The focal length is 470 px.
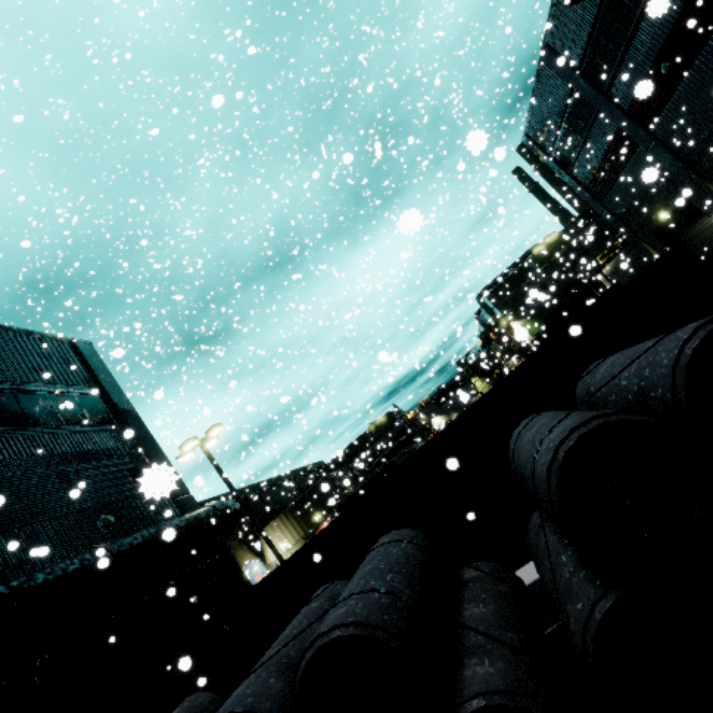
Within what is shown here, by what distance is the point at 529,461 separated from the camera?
336 centimetres

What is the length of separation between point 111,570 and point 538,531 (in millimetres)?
10219

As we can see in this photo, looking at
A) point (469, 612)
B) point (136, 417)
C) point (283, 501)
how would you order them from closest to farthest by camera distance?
point (469, 612), point (136, 417), point (283, 501)

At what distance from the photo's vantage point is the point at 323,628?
291 centimetres

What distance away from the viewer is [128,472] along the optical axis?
1598cm

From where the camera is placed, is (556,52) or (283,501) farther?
(283,501)

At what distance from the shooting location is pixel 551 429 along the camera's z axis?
3.12 m

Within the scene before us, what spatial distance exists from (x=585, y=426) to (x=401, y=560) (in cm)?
209

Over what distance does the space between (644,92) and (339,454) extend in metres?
7.19

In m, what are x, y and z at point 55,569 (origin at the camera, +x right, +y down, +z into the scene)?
(-6.09, 4.33, 9.71)

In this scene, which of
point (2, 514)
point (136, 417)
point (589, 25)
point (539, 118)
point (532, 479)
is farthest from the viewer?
point (539, 118)

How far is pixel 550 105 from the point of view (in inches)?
1077

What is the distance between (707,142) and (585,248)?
2167 inches

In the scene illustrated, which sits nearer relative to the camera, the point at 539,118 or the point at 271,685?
the point at 271,685

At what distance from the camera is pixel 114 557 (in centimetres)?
1099

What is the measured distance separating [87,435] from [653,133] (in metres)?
27.4

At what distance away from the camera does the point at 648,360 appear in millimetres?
2996

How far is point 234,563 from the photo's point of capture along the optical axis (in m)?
16.8

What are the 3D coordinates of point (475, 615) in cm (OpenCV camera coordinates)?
(91, 198, 361)

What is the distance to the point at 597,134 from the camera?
25.7m

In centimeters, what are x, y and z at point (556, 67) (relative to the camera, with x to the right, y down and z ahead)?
(1044, -1506, 2427)

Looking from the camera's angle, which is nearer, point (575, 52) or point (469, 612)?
point (469, 612)

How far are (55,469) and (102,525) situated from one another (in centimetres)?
210
